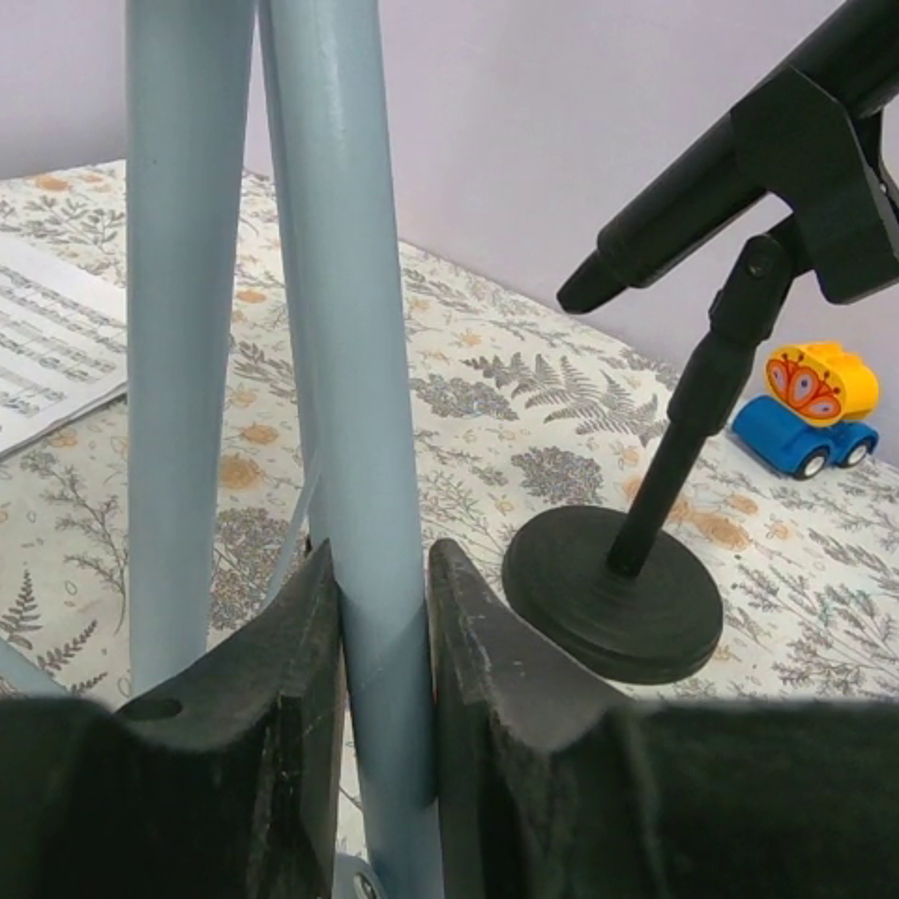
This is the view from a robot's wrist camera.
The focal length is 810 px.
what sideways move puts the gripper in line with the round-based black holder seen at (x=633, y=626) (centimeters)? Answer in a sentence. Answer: The horizontal offset in the image from the tool tip to the round-based black holder seen at (x=633, y=626) is 11.2cm right.
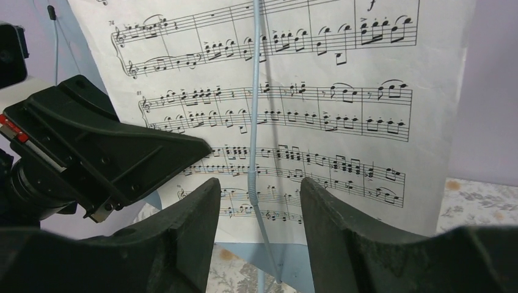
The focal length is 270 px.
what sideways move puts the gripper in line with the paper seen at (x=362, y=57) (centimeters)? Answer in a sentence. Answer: The horizontal offset in the image from the tool tip to the paper seen at (x=362, y=57) is 4.5cm right.
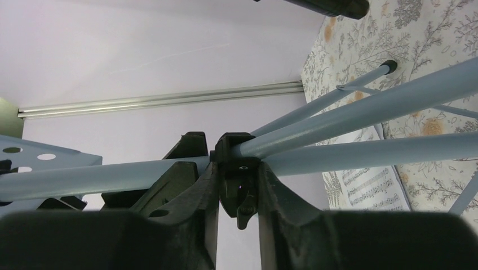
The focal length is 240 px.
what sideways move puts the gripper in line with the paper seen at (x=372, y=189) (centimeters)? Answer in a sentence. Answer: The horizontal offset in the image from the tool tip to the paper seen at (x=372, y=189) is 24.4cm right.
